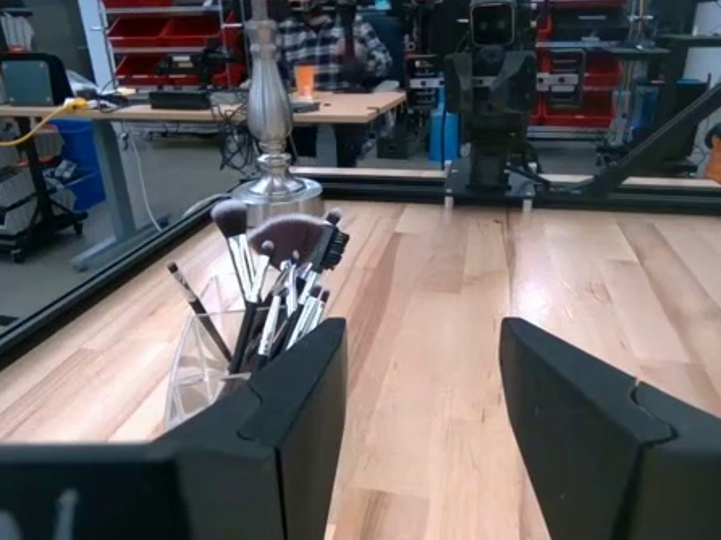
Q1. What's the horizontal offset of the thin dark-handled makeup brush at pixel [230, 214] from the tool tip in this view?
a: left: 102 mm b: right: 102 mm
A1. a

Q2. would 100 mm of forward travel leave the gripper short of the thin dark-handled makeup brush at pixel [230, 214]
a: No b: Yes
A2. b

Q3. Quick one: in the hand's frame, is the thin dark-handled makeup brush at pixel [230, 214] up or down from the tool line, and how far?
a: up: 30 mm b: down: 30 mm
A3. b

